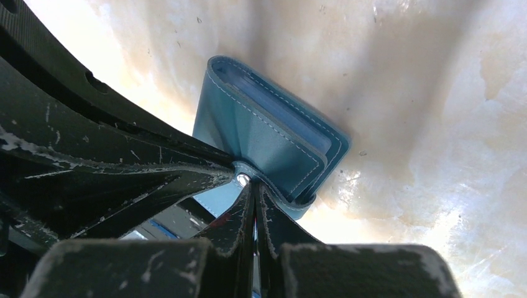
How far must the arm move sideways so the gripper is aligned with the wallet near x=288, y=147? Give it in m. Right 0.015 metres.
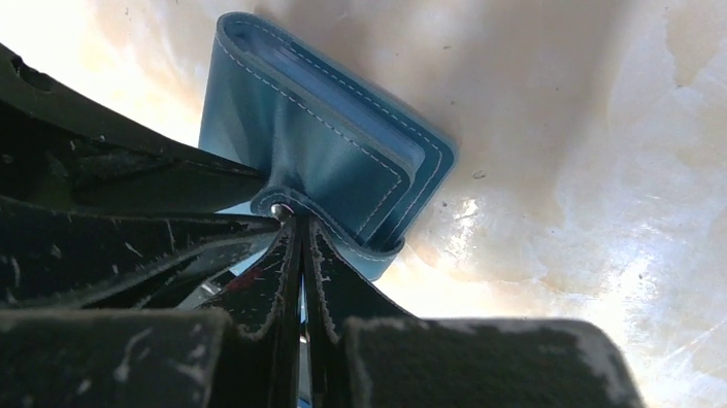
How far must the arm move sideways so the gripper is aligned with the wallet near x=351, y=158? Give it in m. Right 0.014 metres.
